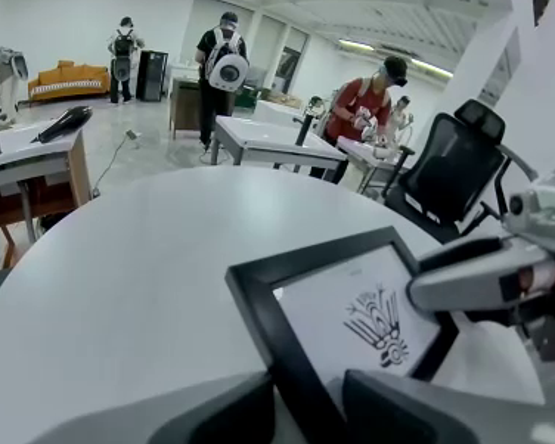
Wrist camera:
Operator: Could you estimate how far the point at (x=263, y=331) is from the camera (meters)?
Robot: 0.095 m
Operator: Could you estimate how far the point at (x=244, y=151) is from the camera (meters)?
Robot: 1.023 m
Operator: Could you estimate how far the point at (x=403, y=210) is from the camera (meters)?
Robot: 1.034 m
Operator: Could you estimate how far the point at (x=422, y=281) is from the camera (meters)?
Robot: 0.131 m
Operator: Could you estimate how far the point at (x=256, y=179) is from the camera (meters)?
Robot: 0.289 m
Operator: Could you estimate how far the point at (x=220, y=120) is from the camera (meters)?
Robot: 1.214 m
